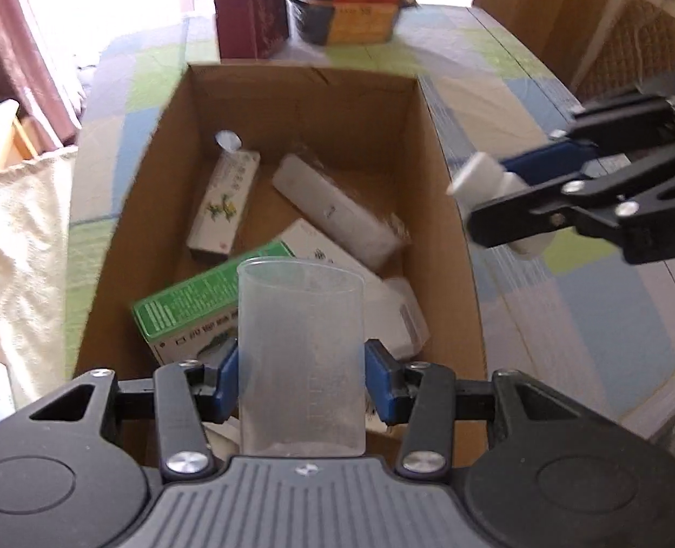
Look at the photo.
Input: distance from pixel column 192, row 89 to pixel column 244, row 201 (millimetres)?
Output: 117 millimetres.
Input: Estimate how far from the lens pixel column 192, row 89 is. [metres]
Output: 0.327 metres.
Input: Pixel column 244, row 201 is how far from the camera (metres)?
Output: 0.362 metres.
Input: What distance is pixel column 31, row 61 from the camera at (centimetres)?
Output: 100.5 centimetres.
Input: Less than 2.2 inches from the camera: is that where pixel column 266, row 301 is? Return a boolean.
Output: False
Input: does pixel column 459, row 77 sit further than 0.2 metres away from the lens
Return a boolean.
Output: True
